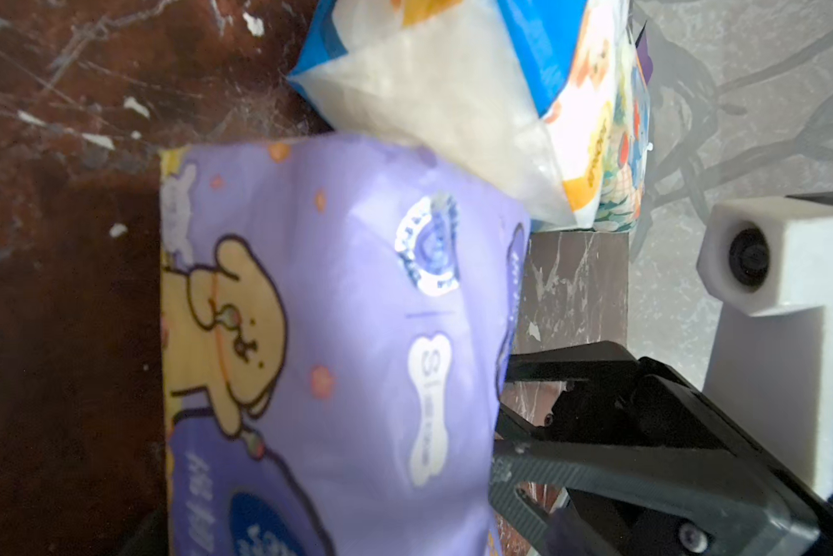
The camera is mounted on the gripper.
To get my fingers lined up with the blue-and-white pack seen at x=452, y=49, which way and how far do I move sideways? 21 millimetres to the right
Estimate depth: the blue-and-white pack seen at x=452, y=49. ~96 millimetres
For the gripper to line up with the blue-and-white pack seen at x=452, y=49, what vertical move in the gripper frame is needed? 91 millimetres up
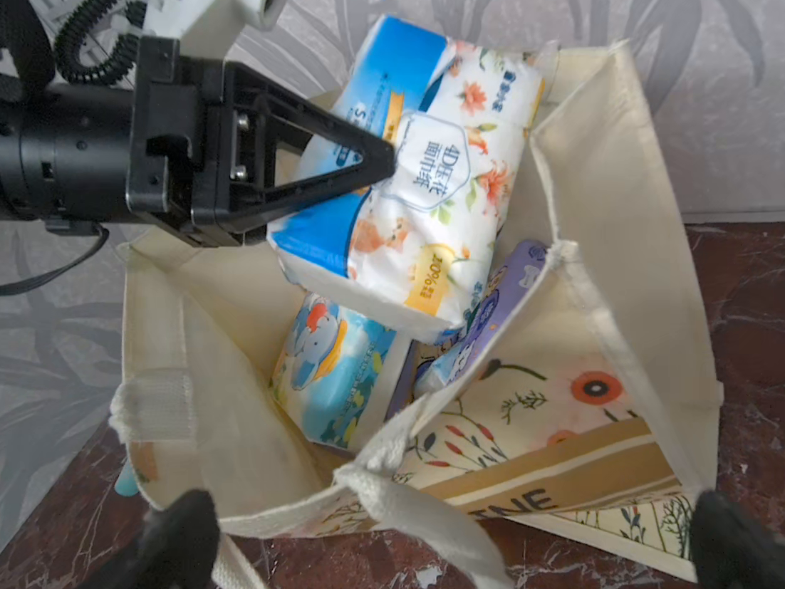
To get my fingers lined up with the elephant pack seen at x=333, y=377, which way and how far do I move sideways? 79 millimetres to the left
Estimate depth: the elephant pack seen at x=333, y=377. ~318 millimetres
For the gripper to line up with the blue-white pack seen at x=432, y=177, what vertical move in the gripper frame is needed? 10 millimetres up
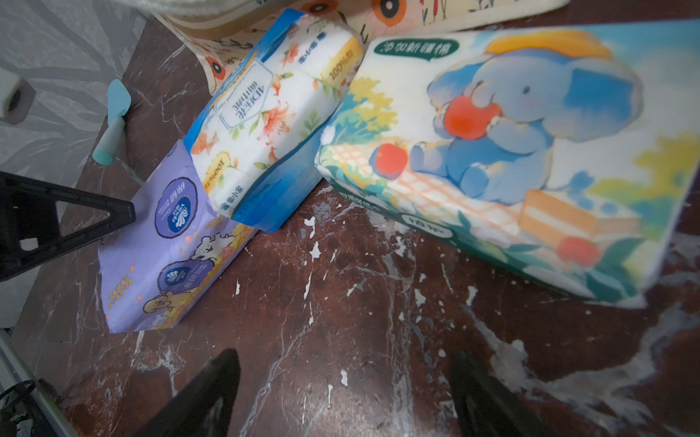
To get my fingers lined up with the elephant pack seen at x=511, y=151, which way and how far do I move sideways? 63 millimetres to the right
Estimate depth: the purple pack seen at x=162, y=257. ~183 millimetres
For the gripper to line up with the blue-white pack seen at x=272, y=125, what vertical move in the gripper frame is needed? 69 millimetres up
